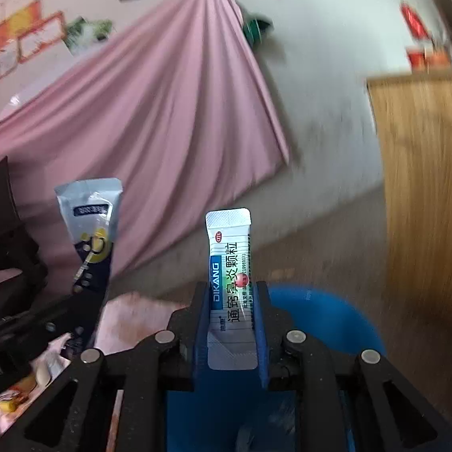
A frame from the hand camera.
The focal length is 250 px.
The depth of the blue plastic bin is eleven inches.
